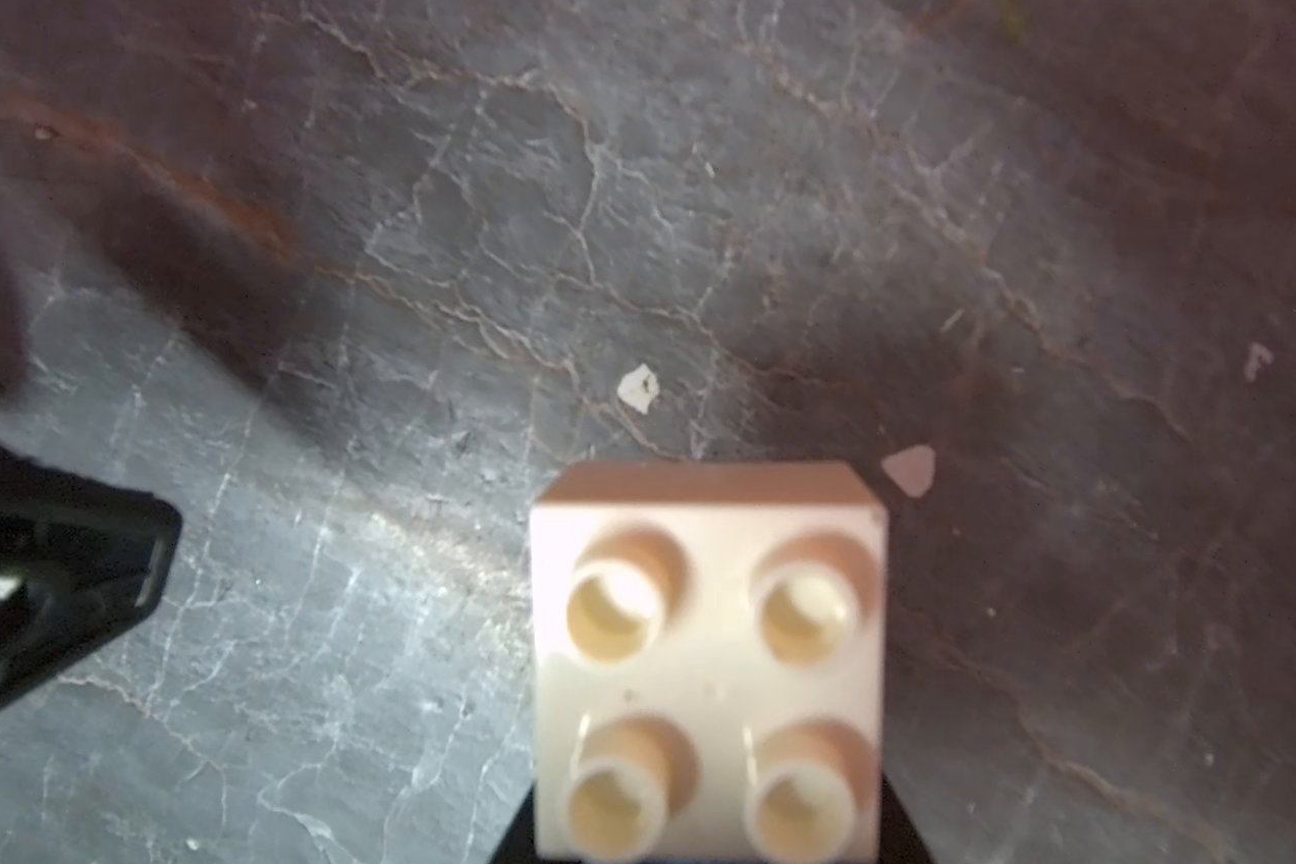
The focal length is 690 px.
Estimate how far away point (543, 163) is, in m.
0.114
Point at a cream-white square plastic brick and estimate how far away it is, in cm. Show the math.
Location: (708, 572)
Endpoints: (537, 666), (882, 666)
Size in the image = 882 - 537 = 345 px
True size ≈ 3.1 cm
Distance = focal length × true size / size in the image = 690 × 3.1 / 345 = 6.2 cm
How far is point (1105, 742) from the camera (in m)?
0.122
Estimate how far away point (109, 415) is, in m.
0.119
